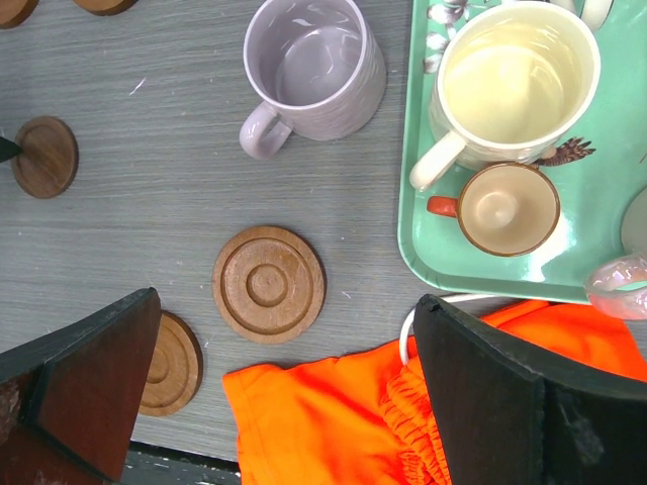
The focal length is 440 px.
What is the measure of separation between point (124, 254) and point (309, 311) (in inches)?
8.21

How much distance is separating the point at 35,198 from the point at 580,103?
1.695 ft

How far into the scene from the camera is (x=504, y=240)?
0.316 metres

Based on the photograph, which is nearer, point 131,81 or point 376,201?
point 376,201

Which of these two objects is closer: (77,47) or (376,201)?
(376,201)

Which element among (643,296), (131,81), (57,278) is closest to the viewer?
(643,296)

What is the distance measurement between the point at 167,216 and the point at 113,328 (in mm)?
344

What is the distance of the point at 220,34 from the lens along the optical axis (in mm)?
412

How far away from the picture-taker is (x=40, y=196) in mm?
461

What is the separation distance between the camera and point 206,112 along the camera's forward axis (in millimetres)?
418

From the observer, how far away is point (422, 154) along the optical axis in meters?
0.373

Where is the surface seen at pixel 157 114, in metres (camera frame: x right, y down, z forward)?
(-0.168, -0.129, 0.430)

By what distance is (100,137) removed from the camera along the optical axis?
446 millimetres

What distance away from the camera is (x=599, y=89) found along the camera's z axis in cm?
34.2

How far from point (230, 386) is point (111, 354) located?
1.072 feet

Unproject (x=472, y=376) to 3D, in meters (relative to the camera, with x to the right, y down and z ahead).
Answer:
(0.035, 0.031, 0.104)

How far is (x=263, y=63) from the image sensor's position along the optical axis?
0.349 m
